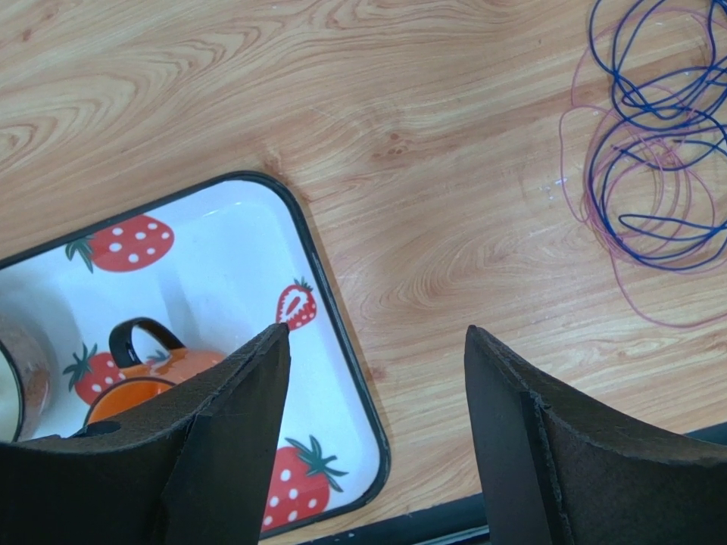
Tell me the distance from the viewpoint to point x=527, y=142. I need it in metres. 0.354 m
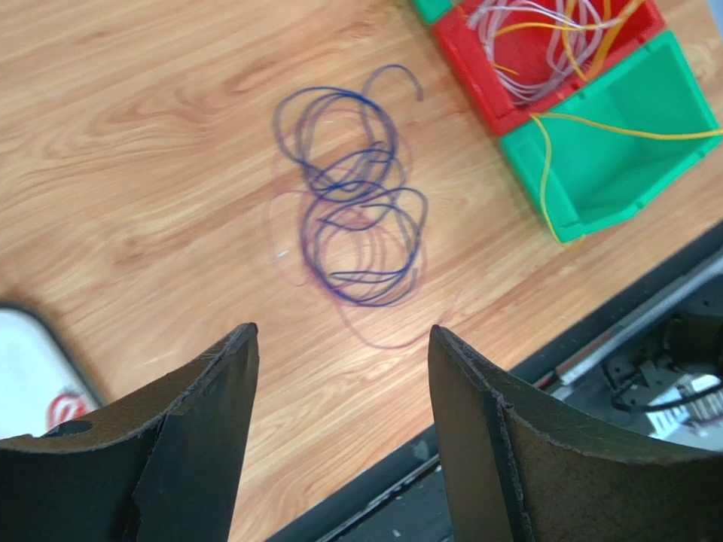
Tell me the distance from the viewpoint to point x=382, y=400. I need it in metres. 0.457 m
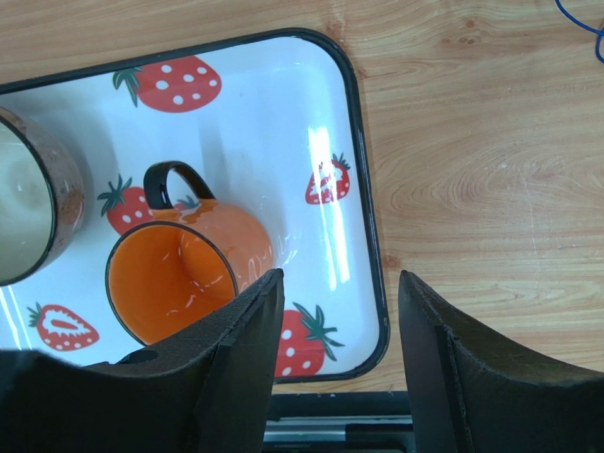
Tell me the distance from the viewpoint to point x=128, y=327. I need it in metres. 0.271 m
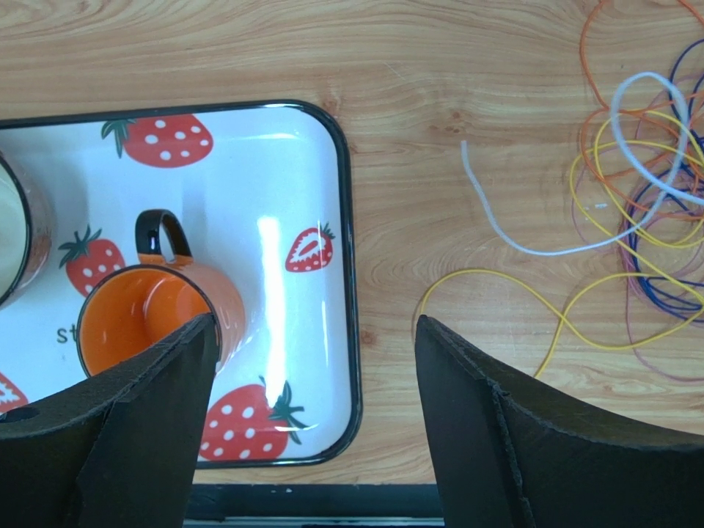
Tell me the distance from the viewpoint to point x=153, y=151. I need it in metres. 0.347 m
